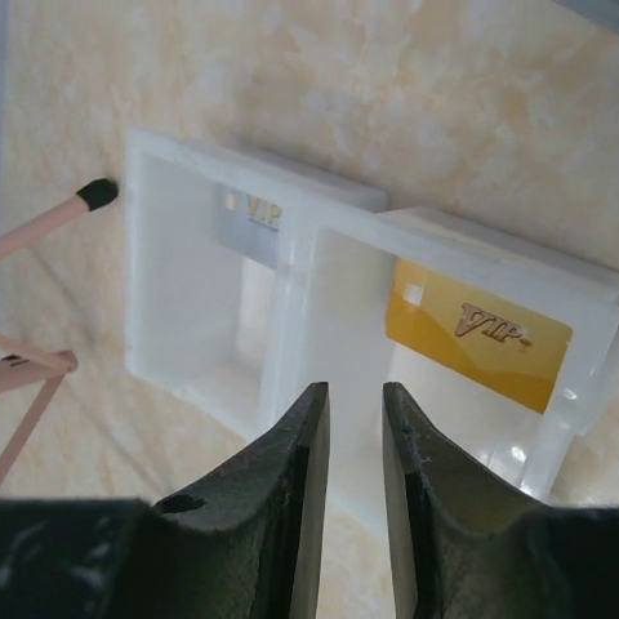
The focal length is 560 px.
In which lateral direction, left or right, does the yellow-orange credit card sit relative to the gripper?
Right.

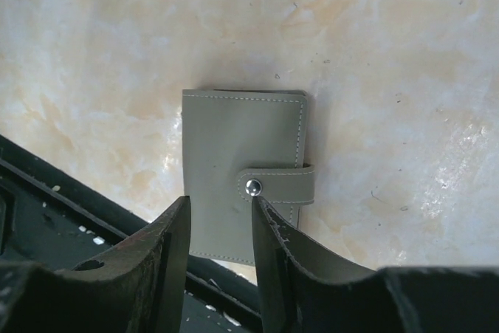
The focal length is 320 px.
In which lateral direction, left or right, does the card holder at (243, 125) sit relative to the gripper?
Right.

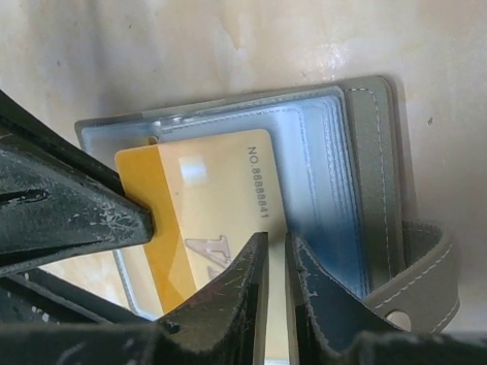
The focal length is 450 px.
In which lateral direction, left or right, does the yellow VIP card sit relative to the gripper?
Left.

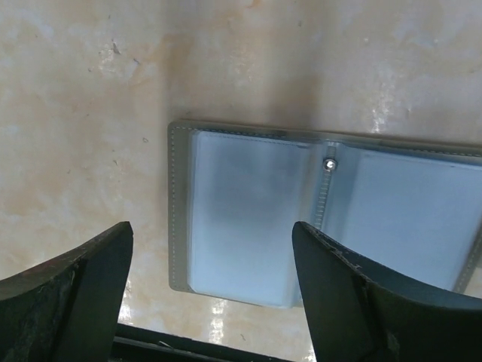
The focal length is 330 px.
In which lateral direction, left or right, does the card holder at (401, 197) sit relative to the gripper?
Right.

